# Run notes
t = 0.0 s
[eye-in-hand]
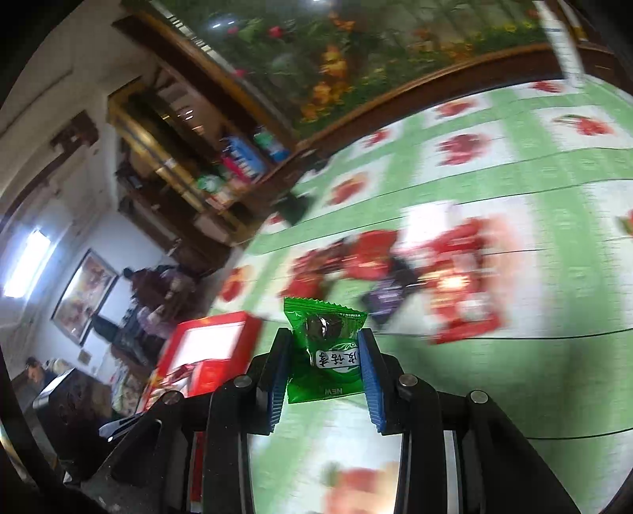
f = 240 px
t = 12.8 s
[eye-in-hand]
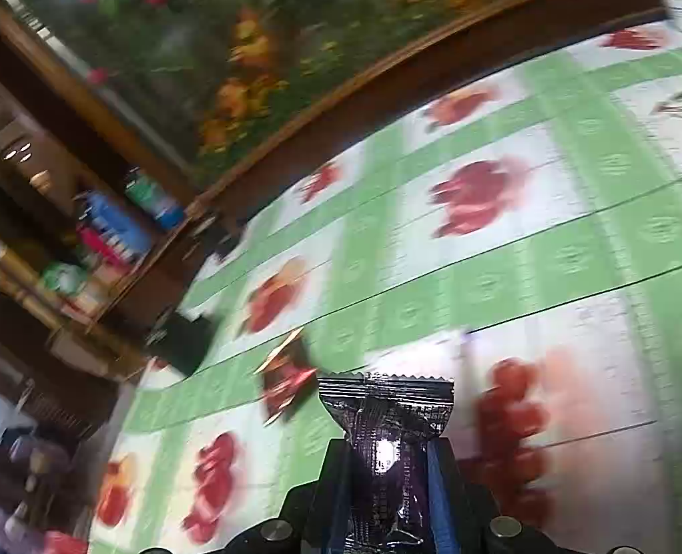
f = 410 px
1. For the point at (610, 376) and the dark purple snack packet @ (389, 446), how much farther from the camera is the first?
1.0 in.
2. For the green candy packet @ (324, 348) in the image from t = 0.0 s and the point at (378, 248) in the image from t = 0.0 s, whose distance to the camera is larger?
The point at (378, 248) in the image from t = 0.0 s is farther.
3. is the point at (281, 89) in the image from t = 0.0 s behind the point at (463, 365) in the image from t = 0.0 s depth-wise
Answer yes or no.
yes
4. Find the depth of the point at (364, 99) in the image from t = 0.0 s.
It's about 40.0 in away.
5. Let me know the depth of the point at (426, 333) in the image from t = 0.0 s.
Its depth is about 6.1 in.
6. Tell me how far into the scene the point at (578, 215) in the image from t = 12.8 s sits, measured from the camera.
About 7.9 in.
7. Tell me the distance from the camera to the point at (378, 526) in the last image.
3.8 in.
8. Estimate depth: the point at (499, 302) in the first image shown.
It's about 5.1 in away.
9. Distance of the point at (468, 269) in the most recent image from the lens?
It's roughly 9.2 in from the lens.
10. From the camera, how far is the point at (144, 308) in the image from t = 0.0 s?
104.9 in.
